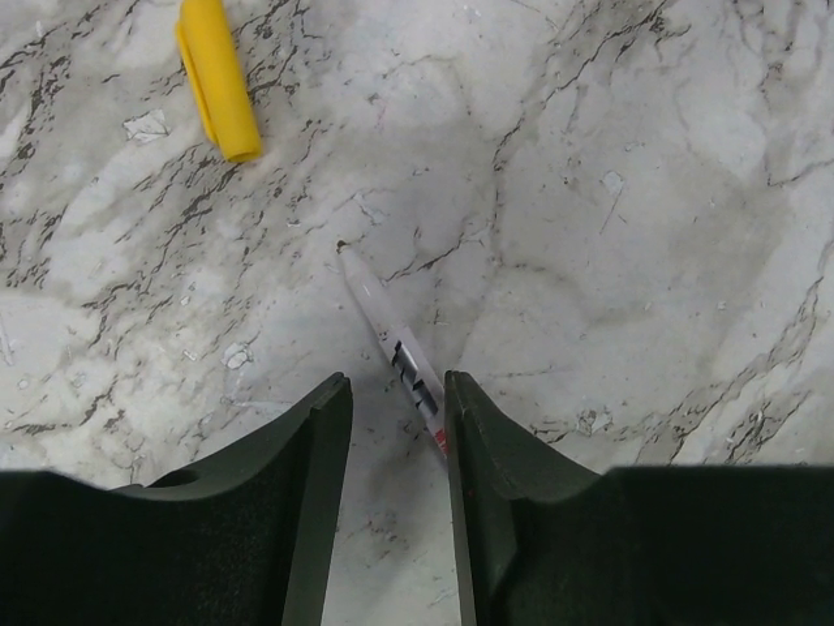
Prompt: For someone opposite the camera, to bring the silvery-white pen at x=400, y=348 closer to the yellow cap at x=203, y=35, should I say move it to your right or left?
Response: Right.

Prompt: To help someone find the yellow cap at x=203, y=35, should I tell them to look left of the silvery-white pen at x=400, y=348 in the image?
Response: Yes.

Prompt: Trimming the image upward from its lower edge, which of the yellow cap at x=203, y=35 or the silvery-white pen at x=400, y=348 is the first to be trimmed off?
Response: The silvery-white pen.

